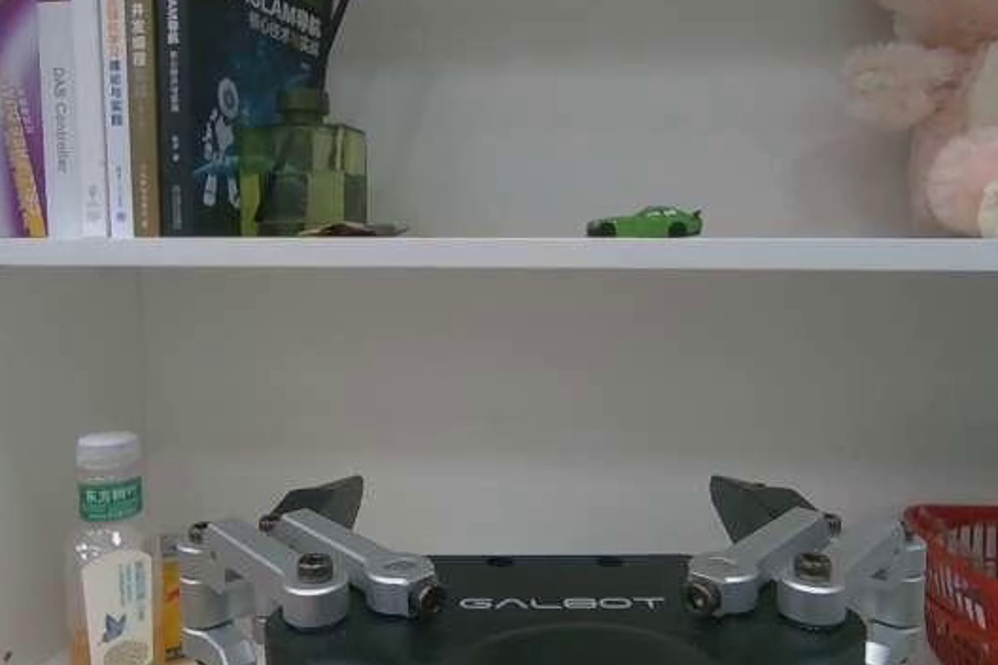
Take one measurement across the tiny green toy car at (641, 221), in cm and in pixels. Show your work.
Real span ≈ 7.9 cm
Edges: (590, 221), (702, 221)
Apparent span = 702 − 590 = 112 px
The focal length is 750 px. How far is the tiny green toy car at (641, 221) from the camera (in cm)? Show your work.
Distance from the camera = focal length × real span ÷ apparent span = 750 × 7.9 ÷ 112 = 52.9 cm
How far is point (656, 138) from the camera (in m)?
0.663
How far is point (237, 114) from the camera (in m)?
0.573
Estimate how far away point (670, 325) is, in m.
0.678
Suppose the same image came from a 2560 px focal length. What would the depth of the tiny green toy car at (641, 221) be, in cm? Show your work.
Distance from the camera = focal length × real span ÷ apparent span = 2560 × 7.9 ÷ 112 = 180.6 cm
